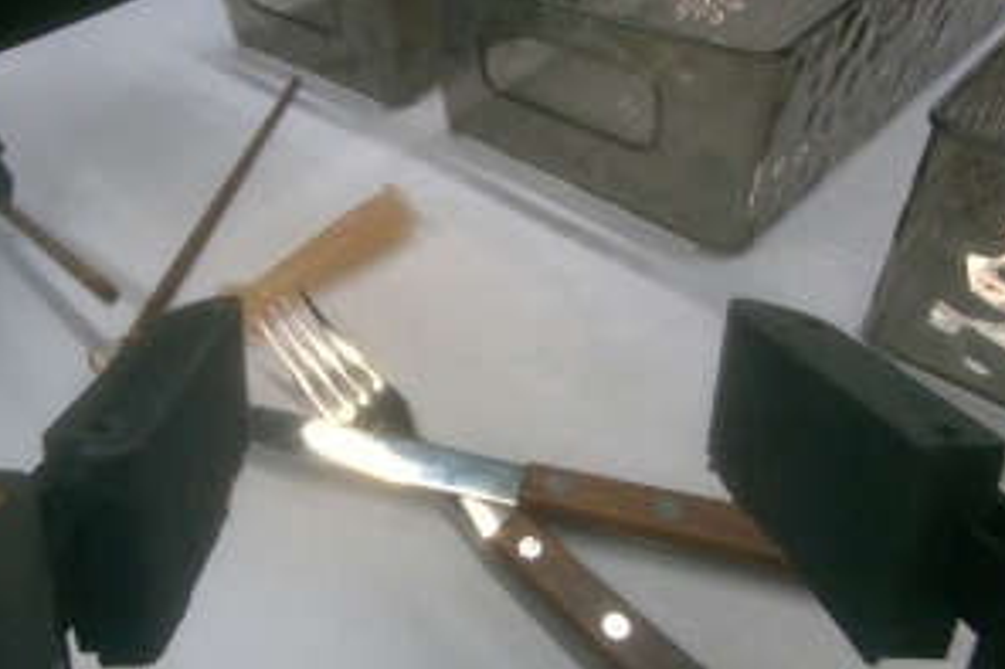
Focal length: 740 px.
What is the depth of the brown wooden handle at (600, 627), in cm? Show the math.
Real size ≈ 1.3 cm
Opposite edges: (586, 644), (624, 601)
Size in the image = sqrt((624 - 586)^2 + (644 - 601)^2) = 57 px
Depth = focal length * real size / size in the image = 740 * 1.3 / 57 = 16.9 cm
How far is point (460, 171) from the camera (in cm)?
32.0
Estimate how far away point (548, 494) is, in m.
0.190
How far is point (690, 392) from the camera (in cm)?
22.1
